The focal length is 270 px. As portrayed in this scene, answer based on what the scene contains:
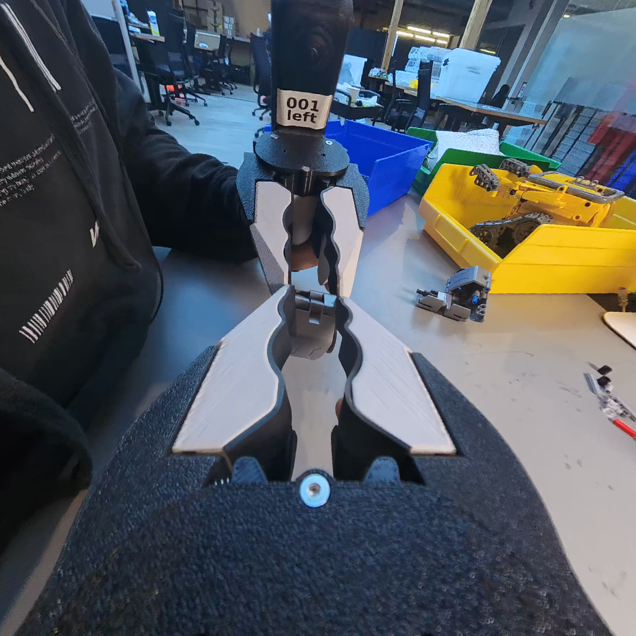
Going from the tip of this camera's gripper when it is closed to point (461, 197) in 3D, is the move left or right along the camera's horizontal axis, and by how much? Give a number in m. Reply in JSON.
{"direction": "right", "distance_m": 0.244}

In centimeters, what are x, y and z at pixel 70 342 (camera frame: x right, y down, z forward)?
(-14.6, 1.5, 15.7)

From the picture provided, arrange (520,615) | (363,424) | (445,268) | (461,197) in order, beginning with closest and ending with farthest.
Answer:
(520,615) < (363,424) < (445,268) < (461,197)

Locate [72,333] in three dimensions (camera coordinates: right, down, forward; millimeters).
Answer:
(-147, 9, 160)

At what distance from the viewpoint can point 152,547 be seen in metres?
0.044

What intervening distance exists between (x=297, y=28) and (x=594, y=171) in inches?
219.54

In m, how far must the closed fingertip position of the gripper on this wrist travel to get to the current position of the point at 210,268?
0.211

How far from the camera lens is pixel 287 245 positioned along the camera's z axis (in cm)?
16.7

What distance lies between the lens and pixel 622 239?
30.7cm

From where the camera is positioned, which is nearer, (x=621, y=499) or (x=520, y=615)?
(x=520, y=615)

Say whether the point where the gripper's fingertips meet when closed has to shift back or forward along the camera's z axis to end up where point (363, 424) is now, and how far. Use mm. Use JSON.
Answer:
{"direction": "back", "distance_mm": 84}

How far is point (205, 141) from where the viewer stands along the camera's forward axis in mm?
3139

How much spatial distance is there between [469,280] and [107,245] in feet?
1.096

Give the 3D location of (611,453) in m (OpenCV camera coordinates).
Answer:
(0.231, 0.107, 0.210)

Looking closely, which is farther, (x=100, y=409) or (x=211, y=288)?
(x=211, y=288)

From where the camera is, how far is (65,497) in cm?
14.7

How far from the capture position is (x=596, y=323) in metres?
0.339

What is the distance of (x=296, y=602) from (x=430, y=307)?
298 mm

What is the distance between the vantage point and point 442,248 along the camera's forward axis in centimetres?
43.3

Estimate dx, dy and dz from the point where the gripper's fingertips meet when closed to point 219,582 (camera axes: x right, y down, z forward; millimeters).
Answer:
(-15, 55, -112)

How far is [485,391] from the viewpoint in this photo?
238 mm

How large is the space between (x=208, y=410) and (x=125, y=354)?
175 millimetres

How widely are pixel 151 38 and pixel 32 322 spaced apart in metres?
4.452

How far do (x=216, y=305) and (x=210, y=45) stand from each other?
675.5 cm

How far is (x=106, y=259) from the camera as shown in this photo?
193 millimetres

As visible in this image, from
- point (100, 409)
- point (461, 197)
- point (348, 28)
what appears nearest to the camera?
point (348, 28)

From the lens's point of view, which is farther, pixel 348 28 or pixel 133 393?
pixel 133 393
